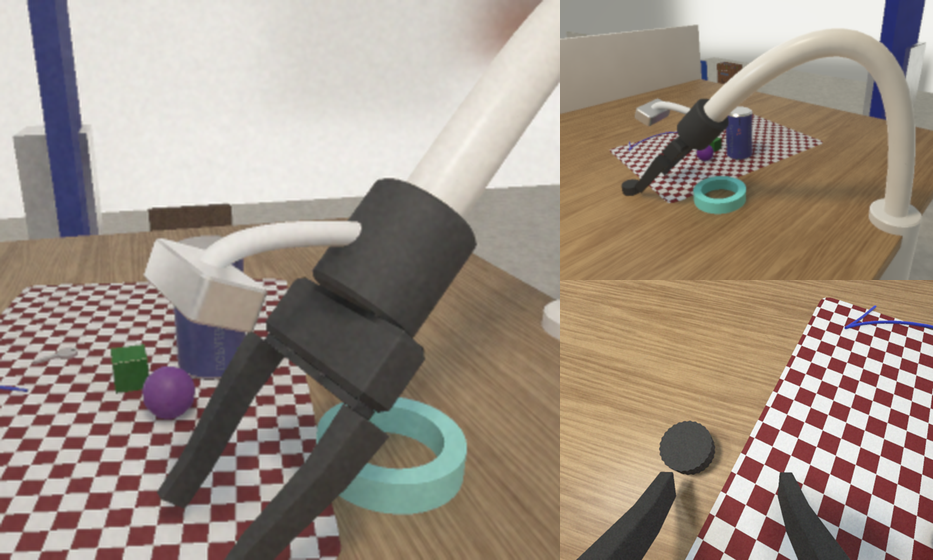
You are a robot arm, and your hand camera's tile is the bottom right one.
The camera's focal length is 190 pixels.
Depth to the cap at (687, 448), please.
A. 14.2 cm
B. 24.5 cm
A. 14.2 cm
In this picture, how far from the camera is the surface at (840, 397)?
A. 12.2 cm
B. 18.3 cm
C. 27.5 cm
B. 18.3 cm
Range to the surface at (914, 443)?
A. 16.6 cm
B. 8.1 cm
C. 4.0 cm
D. 34.0 cm
A. 16.6 cm
